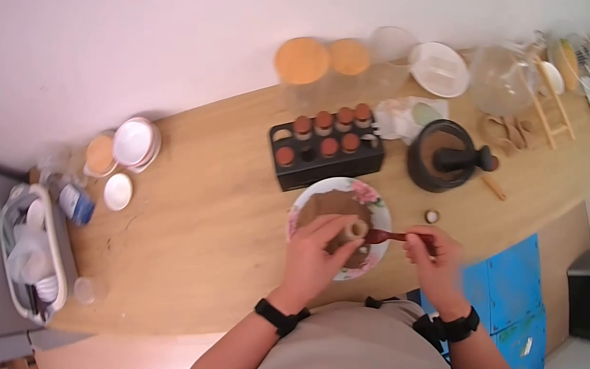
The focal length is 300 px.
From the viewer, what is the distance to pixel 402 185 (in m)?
0.595

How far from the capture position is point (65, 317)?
58.3cm

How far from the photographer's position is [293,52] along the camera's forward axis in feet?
1.617

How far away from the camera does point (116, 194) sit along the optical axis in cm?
62.0

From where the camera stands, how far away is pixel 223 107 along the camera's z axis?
663mm

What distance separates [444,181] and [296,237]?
325 millimetres

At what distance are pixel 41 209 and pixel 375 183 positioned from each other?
0.818 metres

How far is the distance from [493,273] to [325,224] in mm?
1154

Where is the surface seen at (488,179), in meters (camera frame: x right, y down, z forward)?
(0.437, 0.000, 0.563)

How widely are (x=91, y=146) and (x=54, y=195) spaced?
219mm

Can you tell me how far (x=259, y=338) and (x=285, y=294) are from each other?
7.2 centimetres

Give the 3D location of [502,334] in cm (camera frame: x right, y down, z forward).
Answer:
(101.4, 76.3, 103.8)

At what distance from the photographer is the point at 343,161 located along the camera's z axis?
0.536 m

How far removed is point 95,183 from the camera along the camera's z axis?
658 mm

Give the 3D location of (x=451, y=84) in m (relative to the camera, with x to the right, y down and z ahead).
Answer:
(0.362, -0.218, 0.578)

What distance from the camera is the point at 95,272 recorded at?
1.976 ft

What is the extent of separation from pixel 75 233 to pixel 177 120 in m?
0.431

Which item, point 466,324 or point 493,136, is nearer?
point 466,324

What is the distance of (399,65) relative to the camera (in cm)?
55.0
